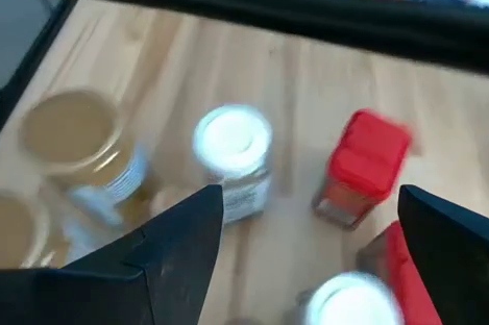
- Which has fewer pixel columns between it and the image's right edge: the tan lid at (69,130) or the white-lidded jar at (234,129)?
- The white-lidded jar.
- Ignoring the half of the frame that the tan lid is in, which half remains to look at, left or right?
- Right.
